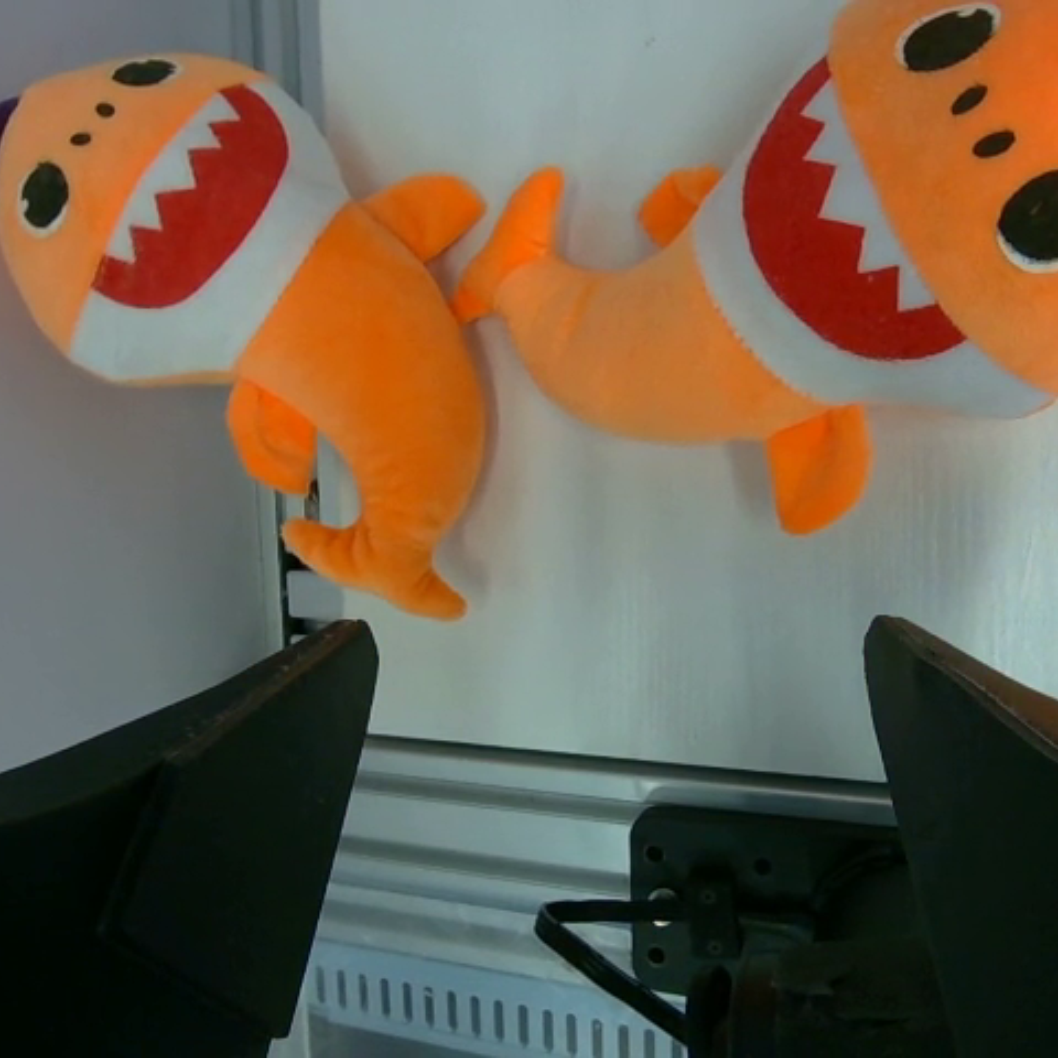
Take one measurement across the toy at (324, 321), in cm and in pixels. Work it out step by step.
Actual size ~ 18.5 cm
Endpoints: (46, 82), (479, 454)
Size in the image = sqrt((479 - 46)**2 + (454 - 82)**2) = 571 px
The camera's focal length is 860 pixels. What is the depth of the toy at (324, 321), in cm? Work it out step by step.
Depth = focal length * actual size / size in the image = 860 * 18.5 / 571 = 27.9 cm
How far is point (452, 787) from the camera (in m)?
0.356
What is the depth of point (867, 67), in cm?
20.8
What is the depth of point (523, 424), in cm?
33.0
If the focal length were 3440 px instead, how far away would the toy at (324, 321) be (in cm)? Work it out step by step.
Depth = focal length * actual size / size in the image = 3440 * 18.5 / 571 = 111.5 cm
